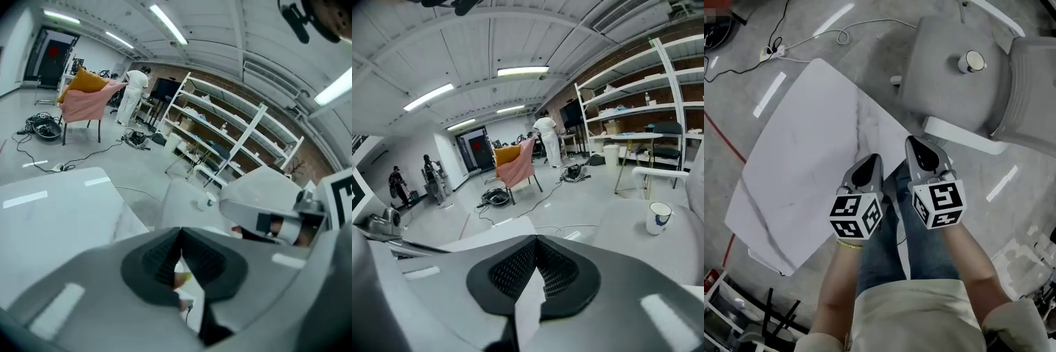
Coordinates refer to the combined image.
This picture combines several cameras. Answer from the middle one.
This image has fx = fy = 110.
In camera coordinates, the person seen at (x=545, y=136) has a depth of 2632 mm.
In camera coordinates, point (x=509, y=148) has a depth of 1433 mm.
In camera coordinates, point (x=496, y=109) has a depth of 4328 mm.
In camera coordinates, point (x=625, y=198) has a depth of 911 mm.
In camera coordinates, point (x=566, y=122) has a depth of 3272 mm.
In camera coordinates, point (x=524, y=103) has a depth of 4569 mm.
